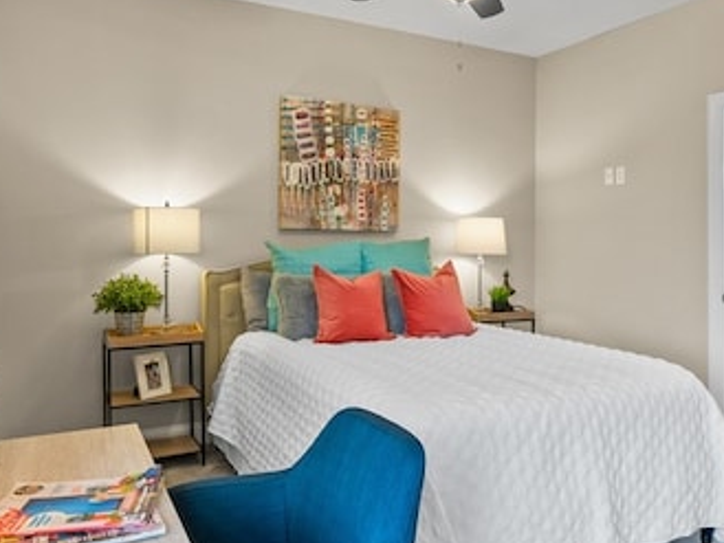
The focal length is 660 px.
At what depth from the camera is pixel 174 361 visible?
3897mm

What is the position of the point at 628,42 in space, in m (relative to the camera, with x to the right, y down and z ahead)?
(1.78, -1.53, 4.27)

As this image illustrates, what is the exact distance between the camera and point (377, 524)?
4.26 ft

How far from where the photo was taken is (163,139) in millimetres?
3847

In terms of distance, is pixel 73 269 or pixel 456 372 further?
pixel 73 269

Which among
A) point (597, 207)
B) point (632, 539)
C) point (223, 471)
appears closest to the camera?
point (632, 539)

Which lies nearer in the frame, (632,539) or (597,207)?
(632,539)

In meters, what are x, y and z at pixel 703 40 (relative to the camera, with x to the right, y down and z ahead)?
(2.02, -1.37, 3.77)

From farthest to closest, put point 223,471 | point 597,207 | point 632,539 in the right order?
point 597,207 → point 223,471 → point 632,539

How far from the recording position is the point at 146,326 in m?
3.78

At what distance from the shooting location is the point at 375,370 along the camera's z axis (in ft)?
8.69

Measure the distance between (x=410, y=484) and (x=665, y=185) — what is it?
3453 mm

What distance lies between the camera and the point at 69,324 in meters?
3.69

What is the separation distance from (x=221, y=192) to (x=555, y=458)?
261 cm

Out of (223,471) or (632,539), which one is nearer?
(632,539)

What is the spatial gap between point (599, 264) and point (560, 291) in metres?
0.45

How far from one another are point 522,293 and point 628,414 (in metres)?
2.85

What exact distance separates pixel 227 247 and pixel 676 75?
2937 mm

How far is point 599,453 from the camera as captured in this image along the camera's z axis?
87.2 inches

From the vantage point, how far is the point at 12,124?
351cm

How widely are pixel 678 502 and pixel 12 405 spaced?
3186 millimetres

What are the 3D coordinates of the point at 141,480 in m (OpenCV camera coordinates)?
(-0.46, 0.44, 1.44)

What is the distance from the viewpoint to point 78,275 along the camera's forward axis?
12.1 feet
